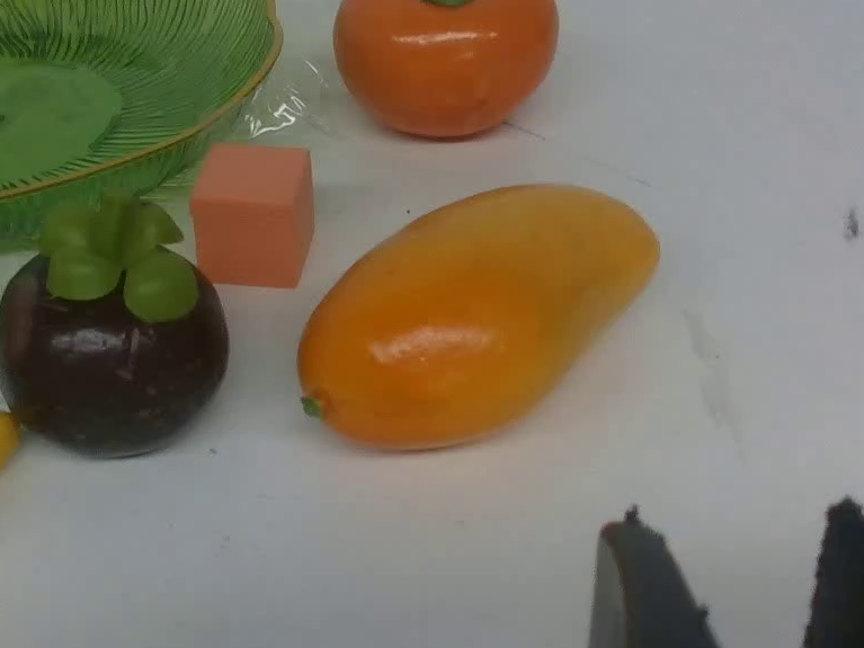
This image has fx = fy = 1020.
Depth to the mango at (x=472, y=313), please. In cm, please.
28.0 centimeters or so.
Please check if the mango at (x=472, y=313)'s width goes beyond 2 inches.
Yep.
